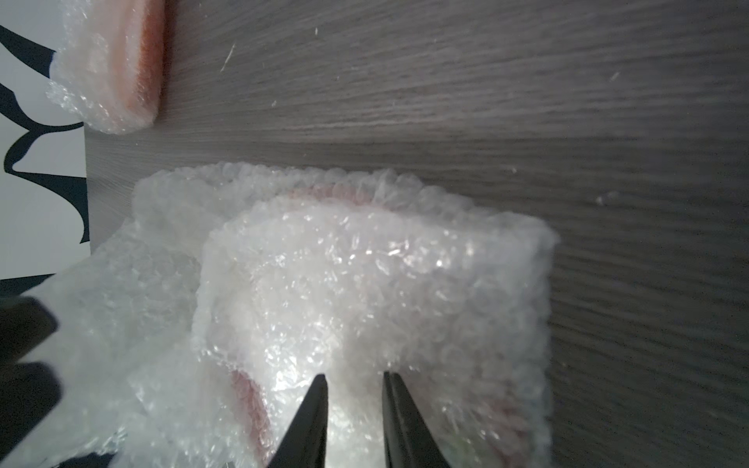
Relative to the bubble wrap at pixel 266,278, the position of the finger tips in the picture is lower.
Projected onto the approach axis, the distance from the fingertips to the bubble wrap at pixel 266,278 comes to 2.9 cm.
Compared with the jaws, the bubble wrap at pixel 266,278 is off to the left.
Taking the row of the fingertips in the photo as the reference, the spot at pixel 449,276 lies above it.
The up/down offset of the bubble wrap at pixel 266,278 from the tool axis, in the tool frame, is 2.3 cm up.
